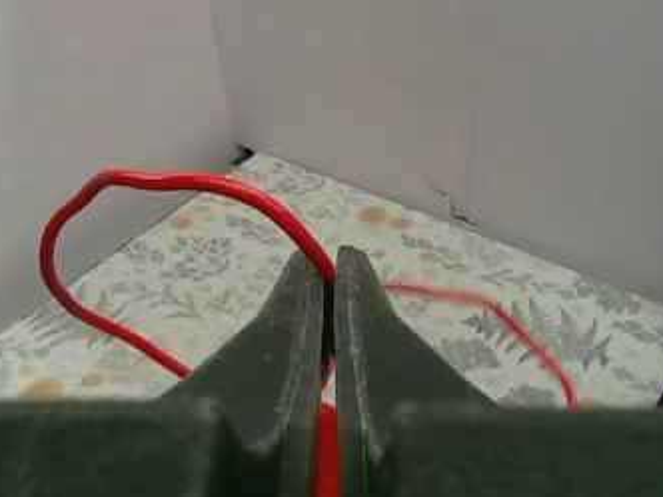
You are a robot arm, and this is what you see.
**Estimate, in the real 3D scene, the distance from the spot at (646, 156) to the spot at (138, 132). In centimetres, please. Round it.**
approximately 64 centimetres

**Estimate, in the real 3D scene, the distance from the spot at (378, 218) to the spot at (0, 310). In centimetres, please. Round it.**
approximately 48 centimetres

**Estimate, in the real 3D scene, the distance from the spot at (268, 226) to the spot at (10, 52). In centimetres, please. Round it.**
approximately 38 centimetres

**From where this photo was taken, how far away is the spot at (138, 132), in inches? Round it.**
approximately 41 inches

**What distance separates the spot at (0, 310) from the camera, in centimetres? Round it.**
approximately 98 centimetres

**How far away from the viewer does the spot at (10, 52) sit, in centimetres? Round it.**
approximately 86 centimetres

